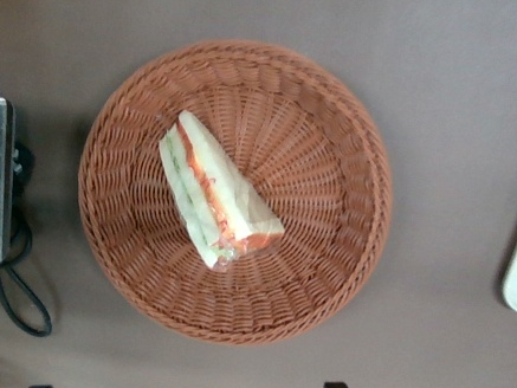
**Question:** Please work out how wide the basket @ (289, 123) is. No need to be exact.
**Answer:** Maybe 29 cm.

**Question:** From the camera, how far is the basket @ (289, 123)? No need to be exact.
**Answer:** It's 44 cm away.

